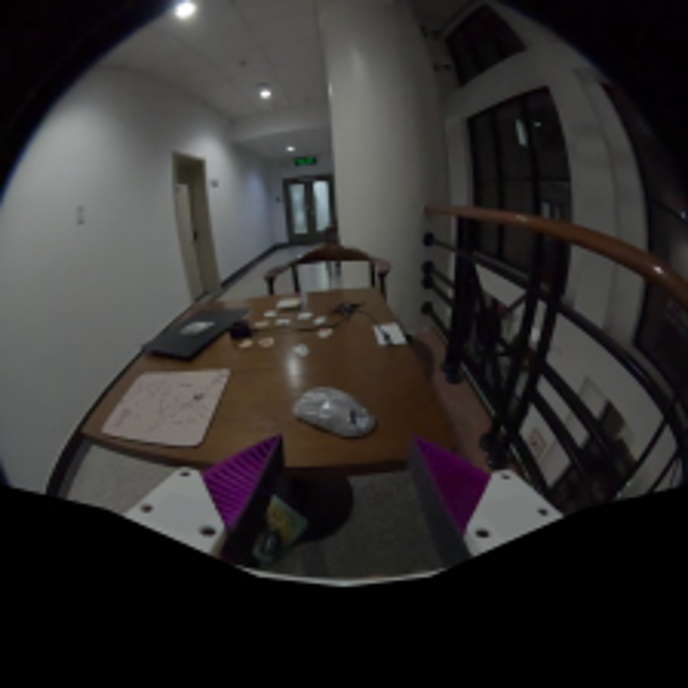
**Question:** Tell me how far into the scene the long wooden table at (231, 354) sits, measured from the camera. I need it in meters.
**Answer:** 0.586

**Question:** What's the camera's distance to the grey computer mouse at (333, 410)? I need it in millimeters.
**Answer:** 371

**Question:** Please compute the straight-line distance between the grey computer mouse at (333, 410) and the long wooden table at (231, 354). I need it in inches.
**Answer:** 13.1

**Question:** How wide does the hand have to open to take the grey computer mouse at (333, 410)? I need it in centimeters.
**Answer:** 6.4

